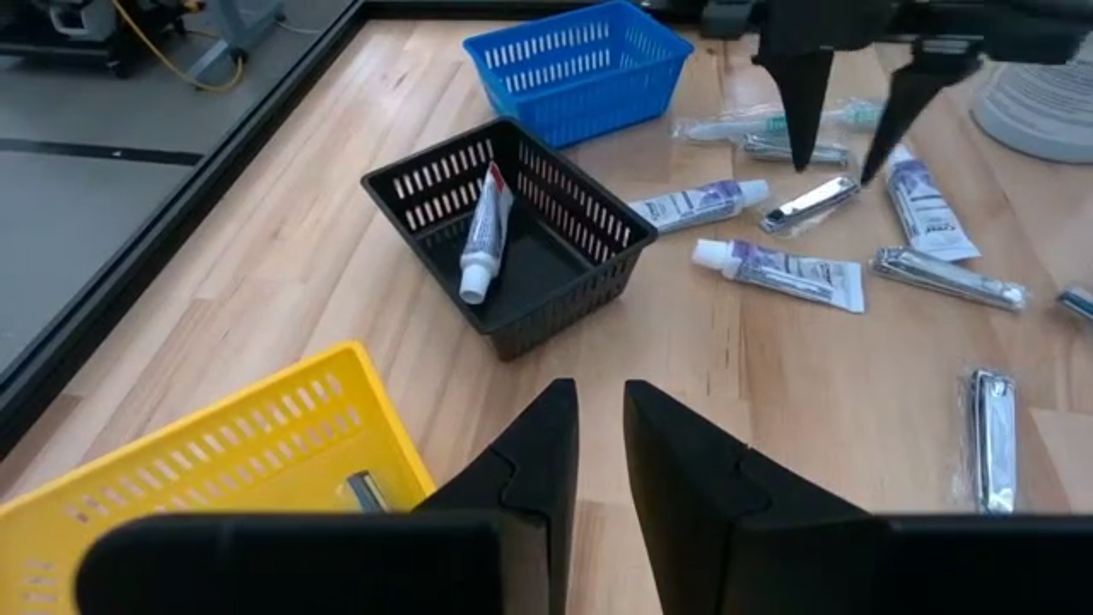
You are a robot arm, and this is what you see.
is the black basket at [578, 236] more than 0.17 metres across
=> no
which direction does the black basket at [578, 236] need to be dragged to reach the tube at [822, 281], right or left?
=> right
